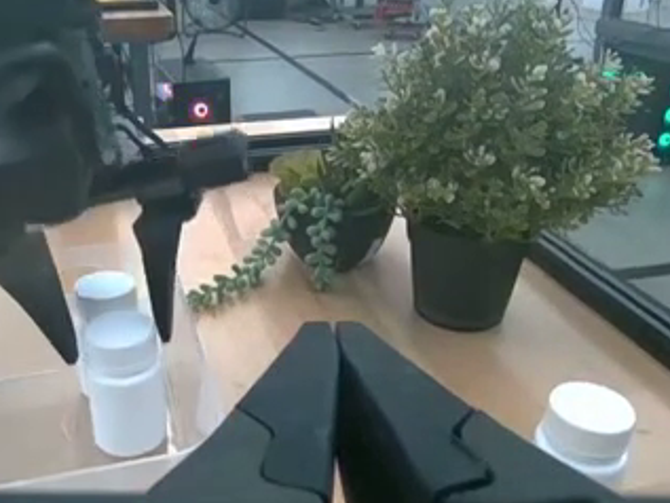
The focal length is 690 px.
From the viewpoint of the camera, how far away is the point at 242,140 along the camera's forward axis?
1.019ft

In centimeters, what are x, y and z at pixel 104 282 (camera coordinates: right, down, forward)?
(-13.3, 1.8, 37.6)

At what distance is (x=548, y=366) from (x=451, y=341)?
0.209 ft

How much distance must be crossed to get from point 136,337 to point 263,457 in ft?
0.941

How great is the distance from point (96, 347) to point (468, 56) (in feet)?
0.850

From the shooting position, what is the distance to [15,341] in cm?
40.8

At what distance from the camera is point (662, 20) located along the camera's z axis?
11.594 ft

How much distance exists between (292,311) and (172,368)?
0.380 feet

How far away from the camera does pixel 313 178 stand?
534mm

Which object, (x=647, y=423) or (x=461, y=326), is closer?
(x=647, y=423)

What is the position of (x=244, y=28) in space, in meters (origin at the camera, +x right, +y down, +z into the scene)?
(-0.592, -1.427, 4.285)

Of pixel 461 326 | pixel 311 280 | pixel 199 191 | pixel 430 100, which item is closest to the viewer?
pixel 199 191

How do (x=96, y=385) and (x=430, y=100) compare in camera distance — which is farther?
(x=430, y=100)

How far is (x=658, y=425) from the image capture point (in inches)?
16.18

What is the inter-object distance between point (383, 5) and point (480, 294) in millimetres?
4300

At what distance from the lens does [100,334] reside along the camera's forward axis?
13.11 inches

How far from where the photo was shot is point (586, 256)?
564mm

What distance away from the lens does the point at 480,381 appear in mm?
440

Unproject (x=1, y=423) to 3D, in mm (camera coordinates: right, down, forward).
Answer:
(-194, 100, 373)

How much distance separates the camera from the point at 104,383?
1.088 ft

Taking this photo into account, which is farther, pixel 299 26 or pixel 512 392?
pixel 299 26

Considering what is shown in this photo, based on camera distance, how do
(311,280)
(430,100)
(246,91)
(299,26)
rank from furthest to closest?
(299,26) → (246,91) → (311,280) → (430,100)

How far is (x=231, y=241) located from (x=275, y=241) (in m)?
0.082
